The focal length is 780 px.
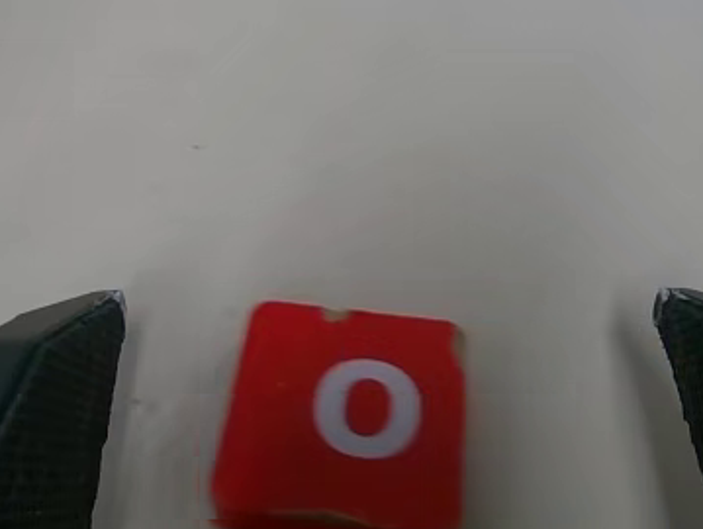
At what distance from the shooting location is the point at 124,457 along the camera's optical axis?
9.8 cm

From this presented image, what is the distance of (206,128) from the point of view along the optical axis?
13.8 centimetres

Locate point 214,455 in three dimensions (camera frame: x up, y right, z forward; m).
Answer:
(-0.024, -0.017, 0.098)

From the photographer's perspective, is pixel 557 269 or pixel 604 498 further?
pixel 557 269

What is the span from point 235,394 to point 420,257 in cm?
4.0

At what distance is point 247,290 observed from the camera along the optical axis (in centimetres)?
11.5

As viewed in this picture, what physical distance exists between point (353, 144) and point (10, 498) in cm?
8.8

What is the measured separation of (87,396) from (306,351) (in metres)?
0.027

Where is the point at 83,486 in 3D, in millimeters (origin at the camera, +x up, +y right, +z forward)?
(-24, -29, 83)

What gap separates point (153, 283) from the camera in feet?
0.380

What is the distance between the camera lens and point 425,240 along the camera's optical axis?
0.402ft

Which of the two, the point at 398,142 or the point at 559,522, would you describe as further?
the point at 398,142

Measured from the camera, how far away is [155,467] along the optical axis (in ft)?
0.319

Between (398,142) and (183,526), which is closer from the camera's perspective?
(183,526)

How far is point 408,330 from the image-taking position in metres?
0.101

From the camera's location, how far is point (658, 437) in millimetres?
104

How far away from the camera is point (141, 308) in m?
0.113

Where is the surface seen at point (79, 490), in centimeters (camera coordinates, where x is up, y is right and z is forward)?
(-2.4, -2.9, 8.1)

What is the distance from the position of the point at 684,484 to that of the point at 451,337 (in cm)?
3.5

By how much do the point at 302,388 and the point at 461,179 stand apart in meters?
0.054
